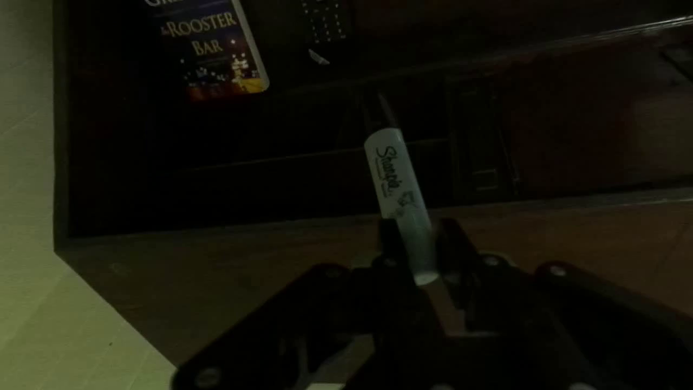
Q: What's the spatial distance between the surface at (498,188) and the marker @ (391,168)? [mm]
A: 141
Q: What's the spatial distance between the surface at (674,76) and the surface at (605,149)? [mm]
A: 131
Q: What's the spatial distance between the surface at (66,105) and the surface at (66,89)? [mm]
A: 17
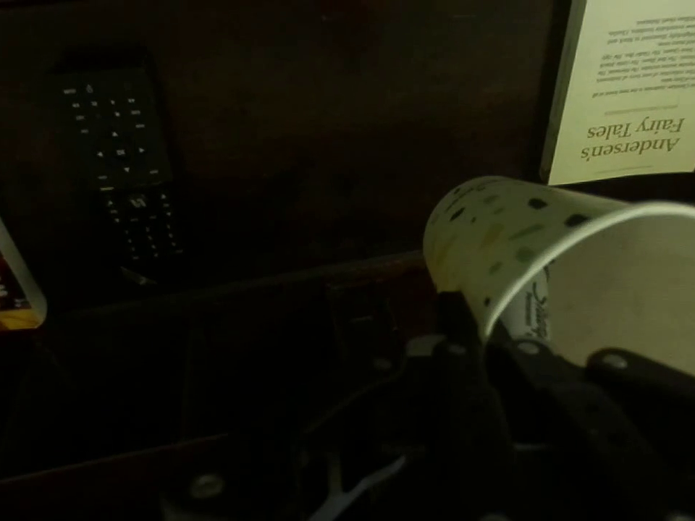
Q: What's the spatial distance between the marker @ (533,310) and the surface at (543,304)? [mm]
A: 6
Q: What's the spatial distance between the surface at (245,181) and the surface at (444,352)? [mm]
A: 303
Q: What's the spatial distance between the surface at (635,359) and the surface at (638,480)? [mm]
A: 51
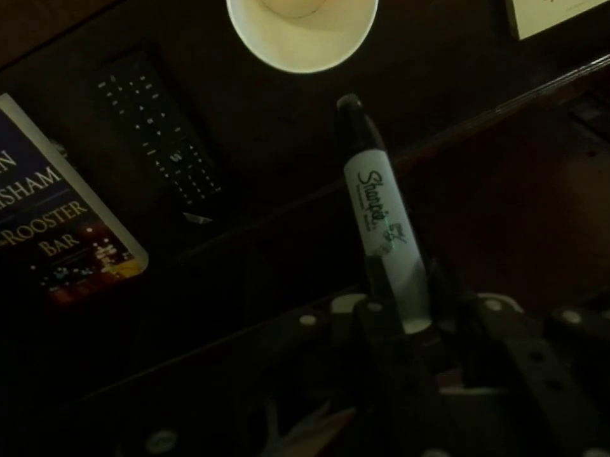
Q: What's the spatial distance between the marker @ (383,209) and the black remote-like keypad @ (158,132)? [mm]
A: 270
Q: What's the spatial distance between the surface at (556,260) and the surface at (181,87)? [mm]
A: 326
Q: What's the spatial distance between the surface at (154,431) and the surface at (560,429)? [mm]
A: 69
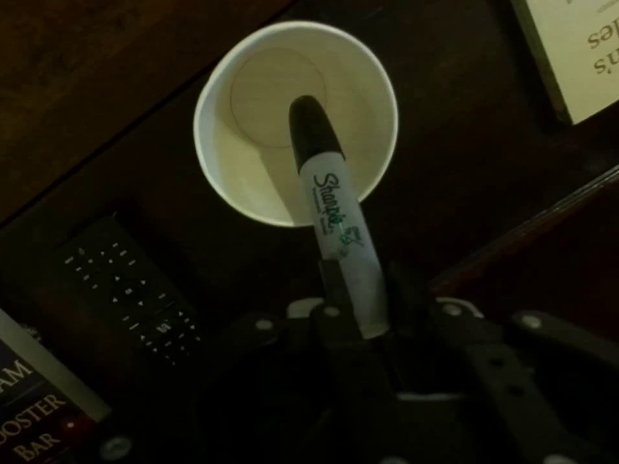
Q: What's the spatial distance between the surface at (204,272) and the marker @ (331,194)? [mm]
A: 185
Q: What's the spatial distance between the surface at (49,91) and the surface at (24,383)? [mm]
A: 207
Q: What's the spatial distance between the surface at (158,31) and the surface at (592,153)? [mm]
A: 311
